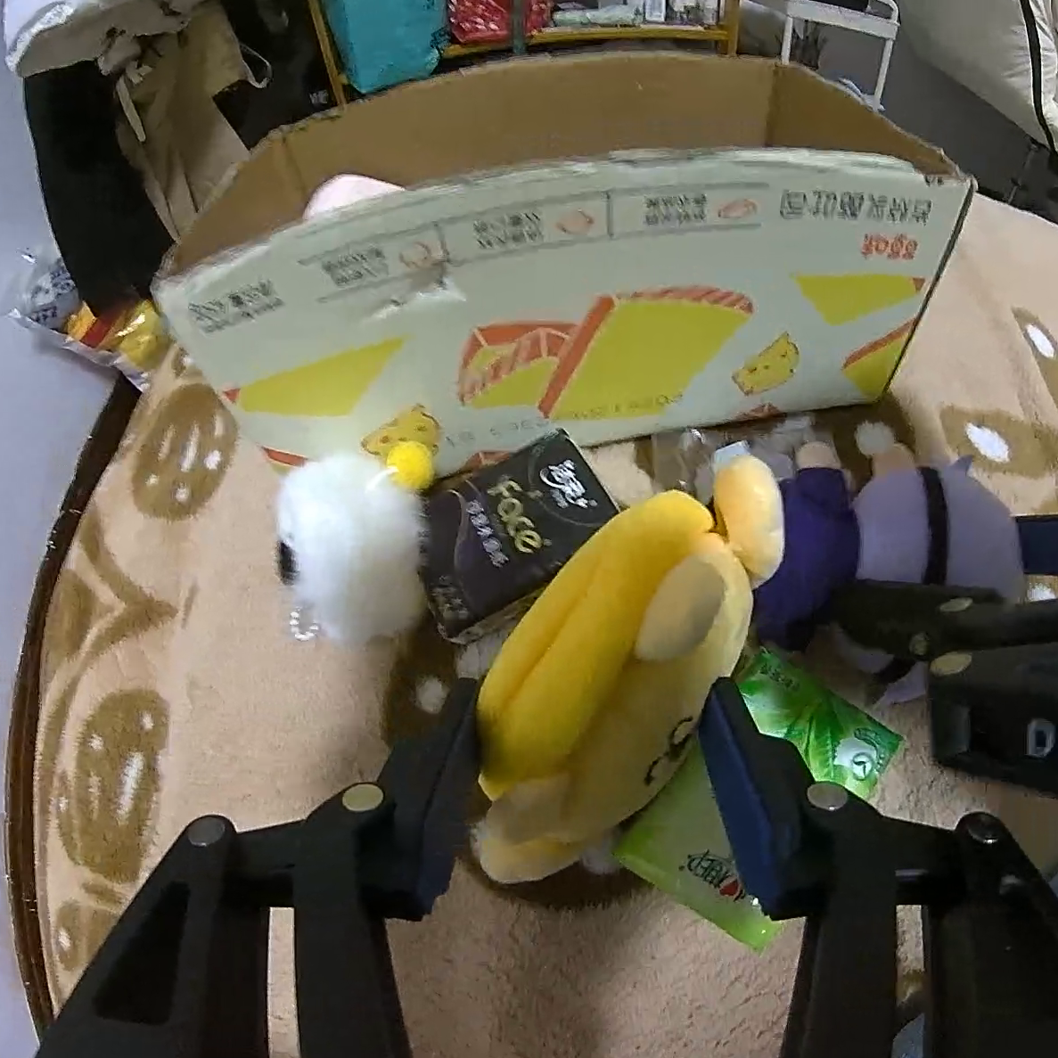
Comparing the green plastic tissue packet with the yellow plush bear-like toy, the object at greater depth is the green plastic tissue packet.
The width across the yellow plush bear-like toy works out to 4.1 centimeters.
